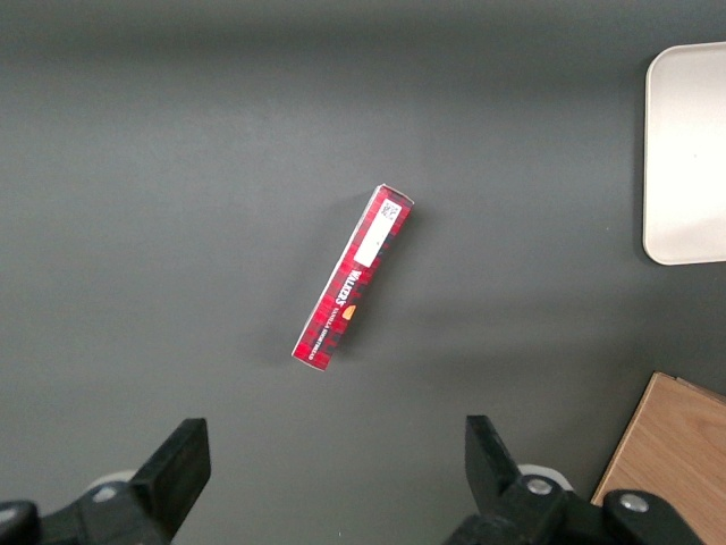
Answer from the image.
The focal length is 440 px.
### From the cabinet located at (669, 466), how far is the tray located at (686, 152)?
Roughly 38.2 centimeters.

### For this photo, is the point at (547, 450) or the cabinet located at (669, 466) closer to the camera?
The cabinet located at (669, 466) is nearer.

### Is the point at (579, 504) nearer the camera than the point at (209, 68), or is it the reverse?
The point at (579, 504).

